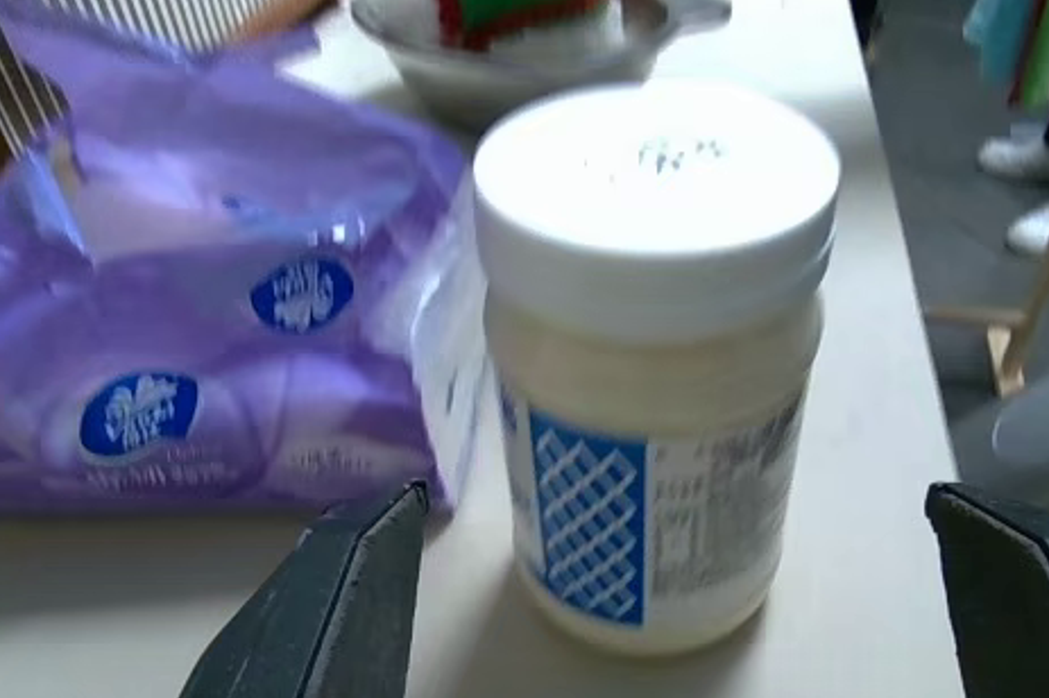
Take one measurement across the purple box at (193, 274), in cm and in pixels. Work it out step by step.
Actual size ≈ 10.2 cm
Edge pixels: (172, 510), (213, 58)
Size in pixels = √((213 − 172)² + (510 − 58)²) = 454 px
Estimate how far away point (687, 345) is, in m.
0.123
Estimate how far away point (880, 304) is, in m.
0.254
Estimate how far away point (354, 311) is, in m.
0.188
